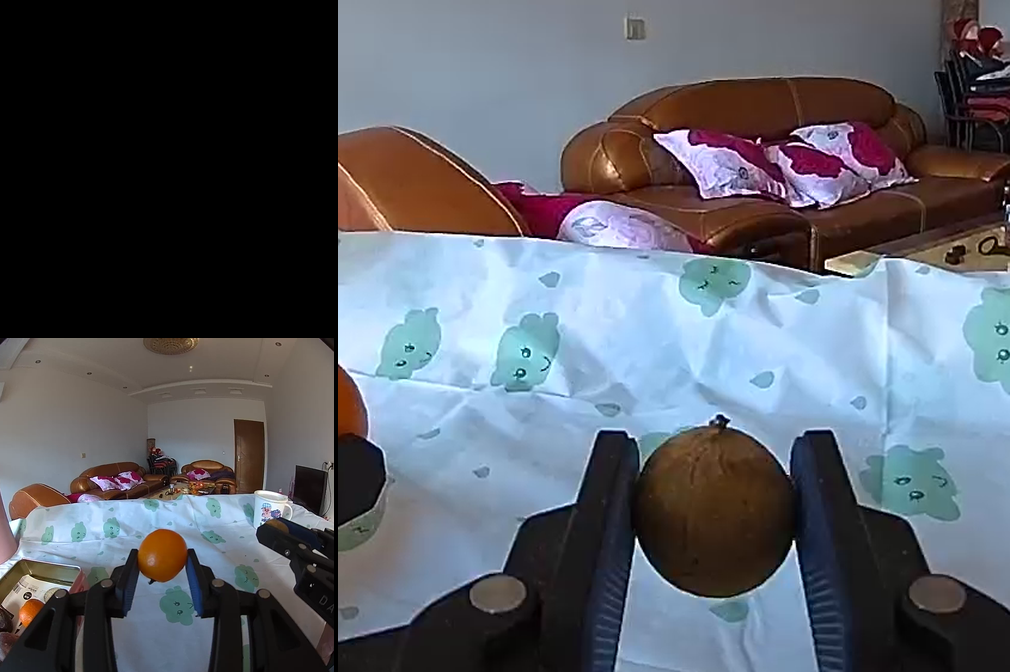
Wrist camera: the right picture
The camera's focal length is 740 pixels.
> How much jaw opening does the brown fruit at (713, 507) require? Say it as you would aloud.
Three centimetres
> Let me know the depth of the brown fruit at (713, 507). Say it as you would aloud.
Ten centimetres
